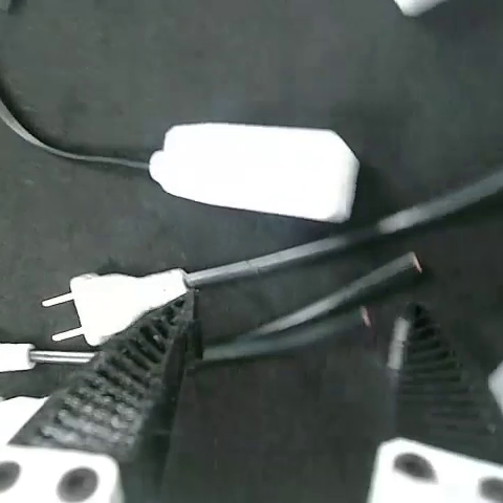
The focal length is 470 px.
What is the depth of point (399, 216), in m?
0.14
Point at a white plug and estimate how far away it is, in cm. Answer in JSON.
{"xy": [111, 301], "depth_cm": 16.0}
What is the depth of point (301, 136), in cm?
11.8
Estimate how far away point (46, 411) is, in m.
0.09
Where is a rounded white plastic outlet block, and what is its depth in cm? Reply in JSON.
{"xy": [292, 172], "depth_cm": 11.8}
